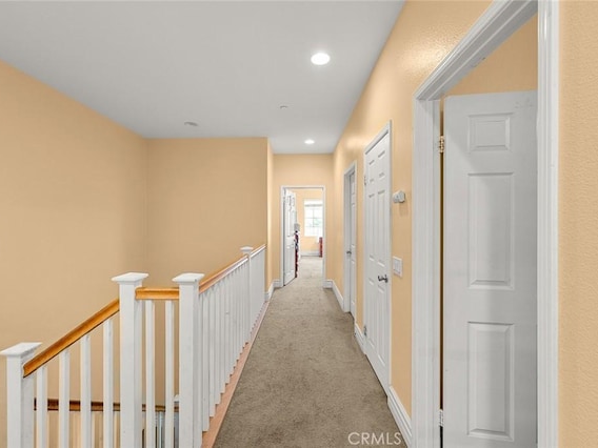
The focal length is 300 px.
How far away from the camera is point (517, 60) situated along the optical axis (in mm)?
1611

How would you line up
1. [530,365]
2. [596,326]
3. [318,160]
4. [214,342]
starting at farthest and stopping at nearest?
[318,160] → [214,342] → [530,365] → [596,326]

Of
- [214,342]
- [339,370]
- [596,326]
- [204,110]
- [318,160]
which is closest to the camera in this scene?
[596,326]

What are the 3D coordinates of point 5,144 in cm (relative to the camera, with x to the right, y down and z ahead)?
(-256, -69, 258)

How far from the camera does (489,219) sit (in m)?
1.54

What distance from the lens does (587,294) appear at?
0.72m

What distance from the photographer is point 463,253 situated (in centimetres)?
157

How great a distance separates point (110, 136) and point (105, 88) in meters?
1.14

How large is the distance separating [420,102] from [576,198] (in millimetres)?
1138

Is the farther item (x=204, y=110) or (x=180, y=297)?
(x=204, y=110)

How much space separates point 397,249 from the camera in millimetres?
2085

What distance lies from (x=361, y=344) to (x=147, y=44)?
3.31 meters

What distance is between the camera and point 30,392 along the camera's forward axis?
1302mm

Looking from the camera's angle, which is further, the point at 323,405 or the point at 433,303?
the point at 323,405

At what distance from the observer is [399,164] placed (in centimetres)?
204

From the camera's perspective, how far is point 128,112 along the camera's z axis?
3.76 m

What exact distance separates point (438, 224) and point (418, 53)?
38.3 inches

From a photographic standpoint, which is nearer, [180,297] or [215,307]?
[180,297]

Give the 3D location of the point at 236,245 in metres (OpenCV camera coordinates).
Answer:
(-1.04, 0.36, 4.95)

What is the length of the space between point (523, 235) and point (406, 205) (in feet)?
2.02

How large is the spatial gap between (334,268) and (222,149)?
2.92 metres

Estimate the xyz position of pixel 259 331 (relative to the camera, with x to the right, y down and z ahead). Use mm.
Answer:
(-480, 1305, 3622)

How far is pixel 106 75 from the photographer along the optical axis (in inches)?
110
